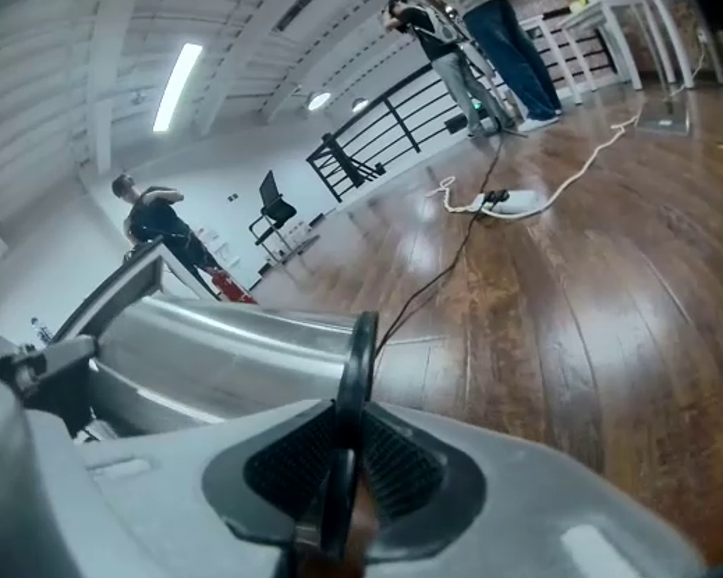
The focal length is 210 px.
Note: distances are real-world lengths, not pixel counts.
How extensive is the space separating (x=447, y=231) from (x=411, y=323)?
369mm

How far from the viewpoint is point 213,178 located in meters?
2.898

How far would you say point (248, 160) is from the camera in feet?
11.478

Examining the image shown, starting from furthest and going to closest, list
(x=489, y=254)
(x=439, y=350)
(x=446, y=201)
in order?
(x=446, y=201) → (x=489, y=254) → (x=439, y=350)

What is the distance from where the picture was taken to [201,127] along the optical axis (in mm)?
2531

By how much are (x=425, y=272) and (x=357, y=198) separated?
2.940 metres

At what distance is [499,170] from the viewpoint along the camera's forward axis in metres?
0.768

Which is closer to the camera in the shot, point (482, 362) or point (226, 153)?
point (482, 362)

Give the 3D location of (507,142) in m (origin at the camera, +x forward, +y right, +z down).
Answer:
(1.014, 0.906, -0.903)

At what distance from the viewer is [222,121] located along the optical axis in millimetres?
3055

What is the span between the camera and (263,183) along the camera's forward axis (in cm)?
230.6

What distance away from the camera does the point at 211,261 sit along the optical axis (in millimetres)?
1597

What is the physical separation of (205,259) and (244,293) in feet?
1.967

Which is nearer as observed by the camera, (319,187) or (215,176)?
(215,176)

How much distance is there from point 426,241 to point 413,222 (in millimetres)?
252

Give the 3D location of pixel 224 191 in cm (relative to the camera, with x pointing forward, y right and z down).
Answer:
(304.9, -232.8, -171.2)

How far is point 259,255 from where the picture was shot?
336.3 centimetres
